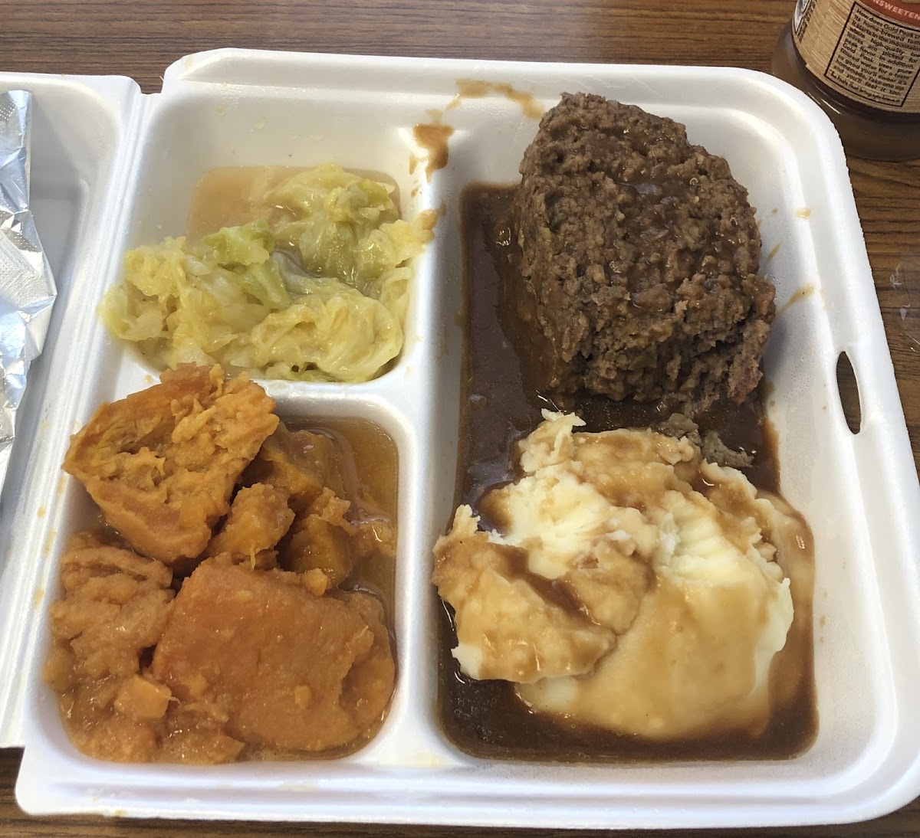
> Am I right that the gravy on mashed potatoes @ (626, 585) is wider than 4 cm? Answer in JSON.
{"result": true}
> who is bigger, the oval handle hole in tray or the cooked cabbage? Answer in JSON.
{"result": "cooked cabbage"}
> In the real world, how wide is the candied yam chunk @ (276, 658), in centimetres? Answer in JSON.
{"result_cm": 5.3}
